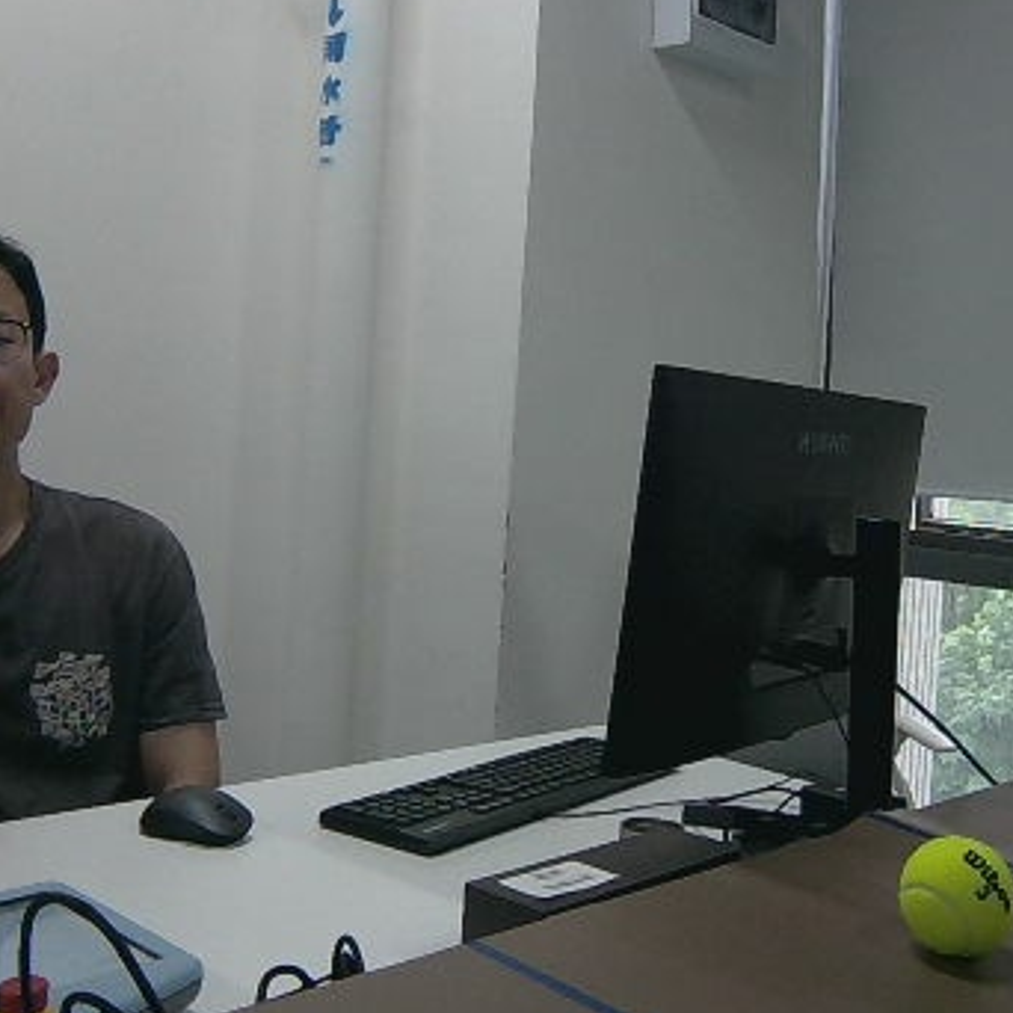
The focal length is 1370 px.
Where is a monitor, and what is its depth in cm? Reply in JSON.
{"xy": [774, 499], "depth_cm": 118.0}
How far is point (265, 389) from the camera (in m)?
2.60
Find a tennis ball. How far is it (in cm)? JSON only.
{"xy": [952, 887], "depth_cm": 79.6}
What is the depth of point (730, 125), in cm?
282.6
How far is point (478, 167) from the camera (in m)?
2.47
